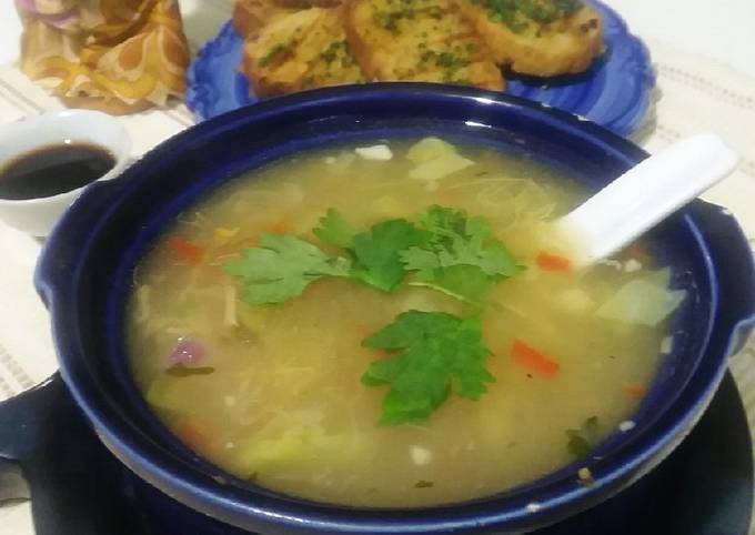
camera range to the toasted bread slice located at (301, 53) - 62.2 cm.
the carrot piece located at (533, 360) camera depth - 39.2 cm.
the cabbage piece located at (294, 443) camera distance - 37.0 cm.
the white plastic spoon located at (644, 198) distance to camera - 40.8 cm.
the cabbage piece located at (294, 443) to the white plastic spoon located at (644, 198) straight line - 13.4 cm.
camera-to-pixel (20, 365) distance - 48.3 cm.
